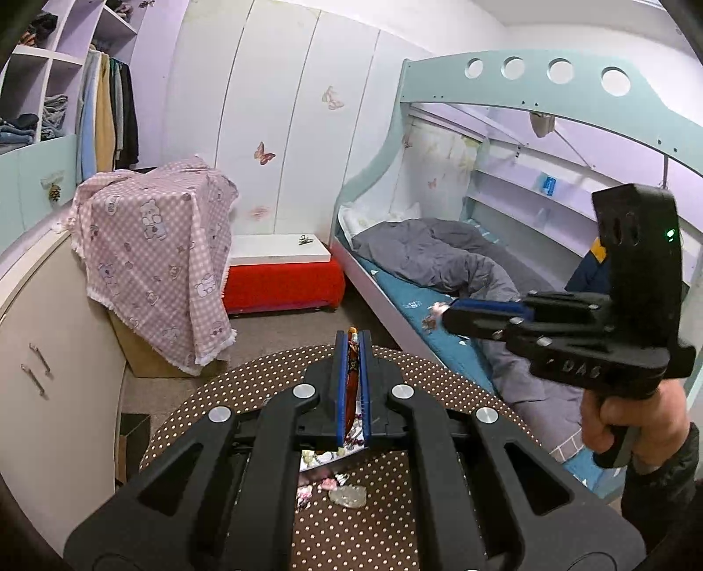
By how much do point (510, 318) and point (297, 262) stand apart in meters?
1.354

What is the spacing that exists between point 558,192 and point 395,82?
4.261 ft

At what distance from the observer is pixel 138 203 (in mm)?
620

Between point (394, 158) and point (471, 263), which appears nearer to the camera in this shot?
point (471, 263)

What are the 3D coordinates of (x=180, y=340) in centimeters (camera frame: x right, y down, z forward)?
(-63.8, 25.7, 84.1)

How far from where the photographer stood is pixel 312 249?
1524 mm

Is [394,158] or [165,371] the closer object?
[165,371]

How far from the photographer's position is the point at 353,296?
182.8 cm

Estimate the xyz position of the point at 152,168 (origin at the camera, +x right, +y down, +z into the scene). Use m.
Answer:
(-1.039, -0.533, 1.050)

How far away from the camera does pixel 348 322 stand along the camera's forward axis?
162.1 cm

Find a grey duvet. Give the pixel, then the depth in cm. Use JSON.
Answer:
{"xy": [440, 259], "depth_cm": 129.7}

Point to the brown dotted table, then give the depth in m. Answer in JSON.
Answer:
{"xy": [246, 391], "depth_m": 0.330}

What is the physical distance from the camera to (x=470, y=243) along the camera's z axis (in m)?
1.551

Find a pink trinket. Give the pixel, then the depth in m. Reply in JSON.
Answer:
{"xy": [327, 483], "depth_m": 0.232}

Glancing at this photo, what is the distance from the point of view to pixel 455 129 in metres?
1.721

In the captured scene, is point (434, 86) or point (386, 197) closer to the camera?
point (434, 86)

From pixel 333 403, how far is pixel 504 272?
3.704 ft

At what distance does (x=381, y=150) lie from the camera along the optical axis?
5.305 ft

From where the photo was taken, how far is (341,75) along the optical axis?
1.280 metres

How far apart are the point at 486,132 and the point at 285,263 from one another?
6.040 ft

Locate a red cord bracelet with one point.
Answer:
(350, 387)
